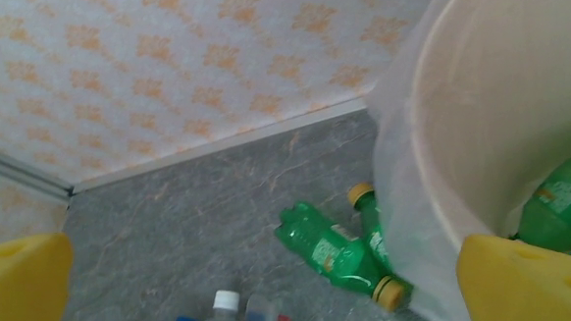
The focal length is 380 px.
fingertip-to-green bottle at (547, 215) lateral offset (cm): right: 25.1
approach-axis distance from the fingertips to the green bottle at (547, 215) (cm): 19.2
